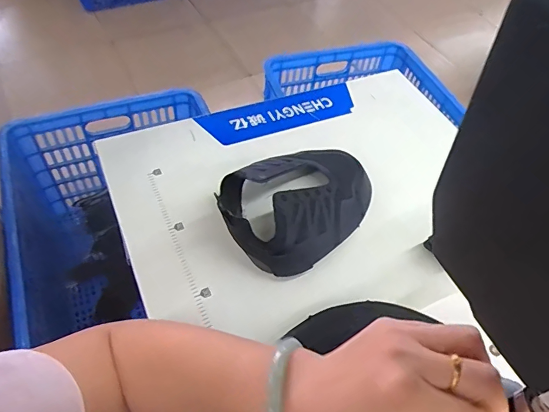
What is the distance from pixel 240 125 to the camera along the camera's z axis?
2.230 ft

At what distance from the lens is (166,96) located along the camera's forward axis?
970 mm

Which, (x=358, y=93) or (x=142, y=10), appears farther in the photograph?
(x=142, y=10)

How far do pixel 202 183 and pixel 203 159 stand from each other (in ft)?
0.141

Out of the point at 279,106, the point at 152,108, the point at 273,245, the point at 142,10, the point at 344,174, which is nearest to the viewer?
the point at 273,245

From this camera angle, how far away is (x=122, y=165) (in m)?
0.610

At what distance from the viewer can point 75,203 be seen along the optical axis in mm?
1077

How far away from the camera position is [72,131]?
0.939 metres

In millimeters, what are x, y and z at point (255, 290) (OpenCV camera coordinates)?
(-22, 97, 504)

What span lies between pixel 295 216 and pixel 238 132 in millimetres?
222

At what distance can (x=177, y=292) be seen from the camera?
1.640 feet

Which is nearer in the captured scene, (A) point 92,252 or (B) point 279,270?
(B) point 279,270

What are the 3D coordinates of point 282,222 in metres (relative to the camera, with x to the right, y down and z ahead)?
(0.009, 0.019, 0.493)

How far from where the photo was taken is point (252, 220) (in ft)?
1.863

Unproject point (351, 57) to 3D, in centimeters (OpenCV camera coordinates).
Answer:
(20.6, -39.4, 116.6)

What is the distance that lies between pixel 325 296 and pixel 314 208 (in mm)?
105

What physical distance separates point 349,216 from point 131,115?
0.621 meters

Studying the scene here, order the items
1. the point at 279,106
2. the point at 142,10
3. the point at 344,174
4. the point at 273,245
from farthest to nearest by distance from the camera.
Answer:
the point at 142,10, the point at 279,106, the point at 344,174, the point at 273,245

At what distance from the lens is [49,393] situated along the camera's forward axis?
0.908 ft

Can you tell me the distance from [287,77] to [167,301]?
80.5 cm

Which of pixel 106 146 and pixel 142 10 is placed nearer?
pixel 106 146

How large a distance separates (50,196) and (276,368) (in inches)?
35.93

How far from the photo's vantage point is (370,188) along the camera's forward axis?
0.595 meters
